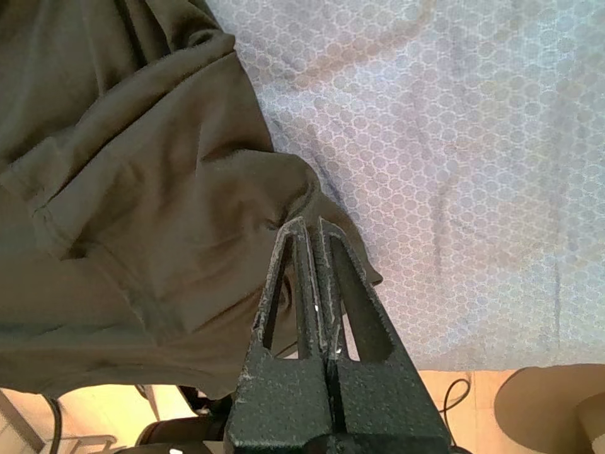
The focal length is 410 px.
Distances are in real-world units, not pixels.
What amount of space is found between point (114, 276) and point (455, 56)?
0.817 ft

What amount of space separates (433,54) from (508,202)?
0.09 meters

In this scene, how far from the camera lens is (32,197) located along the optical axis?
0.24 meters

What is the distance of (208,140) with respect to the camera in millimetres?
198

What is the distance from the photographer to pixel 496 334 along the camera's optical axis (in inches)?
11.17

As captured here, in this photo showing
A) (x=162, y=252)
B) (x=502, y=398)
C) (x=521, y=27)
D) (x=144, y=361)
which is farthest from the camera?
(x=502, y=398)

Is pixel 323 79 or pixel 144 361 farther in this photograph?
pixel 144 361

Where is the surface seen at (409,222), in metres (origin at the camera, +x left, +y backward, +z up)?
(-0.061, -0.241, 0.002)

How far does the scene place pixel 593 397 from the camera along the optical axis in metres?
1.02

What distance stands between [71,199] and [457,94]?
0.22 m

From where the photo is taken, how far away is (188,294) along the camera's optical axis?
26.8cm

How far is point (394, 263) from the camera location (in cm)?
25.7

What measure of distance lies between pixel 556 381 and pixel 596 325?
913mm

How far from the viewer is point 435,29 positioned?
0.644ft

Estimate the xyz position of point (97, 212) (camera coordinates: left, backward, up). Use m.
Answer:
(0.123, -0.233, 0.008)

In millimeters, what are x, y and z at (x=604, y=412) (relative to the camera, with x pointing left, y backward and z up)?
(-695, -979, -430)

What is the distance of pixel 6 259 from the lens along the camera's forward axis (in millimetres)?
277

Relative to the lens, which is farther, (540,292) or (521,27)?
(540,292)

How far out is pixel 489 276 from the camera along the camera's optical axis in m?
0.26

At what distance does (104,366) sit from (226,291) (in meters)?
0.17

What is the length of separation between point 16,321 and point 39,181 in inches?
5.93

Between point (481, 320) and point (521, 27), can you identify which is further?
point (481, 320)

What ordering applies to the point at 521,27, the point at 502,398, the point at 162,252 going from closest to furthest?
the point at 521,27
the point at 162,252
the point at 502,398
